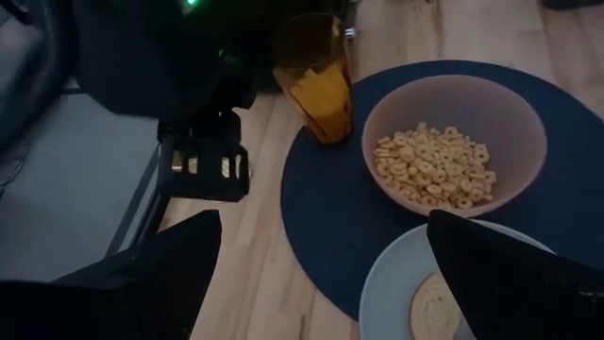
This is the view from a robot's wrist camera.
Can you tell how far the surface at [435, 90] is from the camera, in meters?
Around 0.367 m

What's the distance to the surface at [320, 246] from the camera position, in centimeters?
Around 35.9 cm

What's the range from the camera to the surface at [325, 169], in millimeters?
Around 413 mm

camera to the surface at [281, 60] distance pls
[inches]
Around 14.0 in

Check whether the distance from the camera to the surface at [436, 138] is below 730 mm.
Yes

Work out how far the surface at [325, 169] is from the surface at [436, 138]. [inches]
Around 5.7 in

